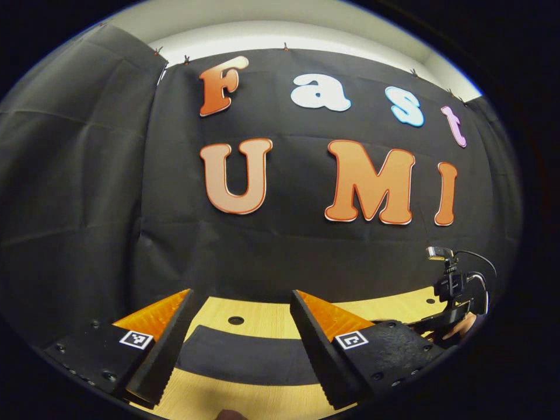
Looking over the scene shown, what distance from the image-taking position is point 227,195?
0.648m

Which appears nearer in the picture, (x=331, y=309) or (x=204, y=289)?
(x=331, y=309)

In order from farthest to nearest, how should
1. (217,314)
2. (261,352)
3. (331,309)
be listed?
(217,314) → (261,352) → (331,309)

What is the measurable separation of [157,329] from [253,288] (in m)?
0.690

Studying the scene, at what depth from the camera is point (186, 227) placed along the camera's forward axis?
65.7 centimetres

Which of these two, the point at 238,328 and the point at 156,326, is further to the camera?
the point at 238,328

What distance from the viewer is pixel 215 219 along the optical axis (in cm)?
67.8

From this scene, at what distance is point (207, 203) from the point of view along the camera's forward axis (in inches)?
26.43

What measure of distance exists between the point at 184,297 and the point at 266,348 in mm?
461

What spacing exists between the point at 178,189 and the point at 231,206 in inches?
8.59

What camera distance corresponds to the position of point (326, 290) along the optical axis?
68.4 cm

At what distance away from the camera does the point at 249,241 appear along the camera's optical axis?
2.188ft

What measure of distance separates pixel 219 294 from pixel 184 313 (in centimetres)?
72.7

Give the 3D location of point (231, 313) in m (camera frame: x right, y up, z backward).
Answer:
(-0.153, -0.422, -0.558)

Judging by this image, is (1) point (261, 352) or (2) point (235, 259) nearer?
(1) point (261, 352)

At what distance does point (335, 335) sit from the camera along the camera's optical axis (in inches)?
3.03

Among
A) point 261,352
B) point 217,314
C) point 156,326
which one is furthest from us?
point 217,314

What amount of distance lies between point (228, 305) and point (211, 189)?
50.8 centimetres

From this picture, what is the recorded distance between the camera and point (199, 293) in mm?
709

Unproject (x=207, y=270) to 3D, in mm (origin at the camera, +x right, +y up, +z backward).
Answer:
(-293, -290, -701)

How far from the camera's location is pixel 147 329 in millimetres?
62

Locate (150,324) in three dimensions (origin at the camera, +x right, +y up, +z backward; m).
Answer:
(-0.069, -0.076, -0.068)

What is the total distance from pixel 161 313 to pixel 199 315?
22.64 inches
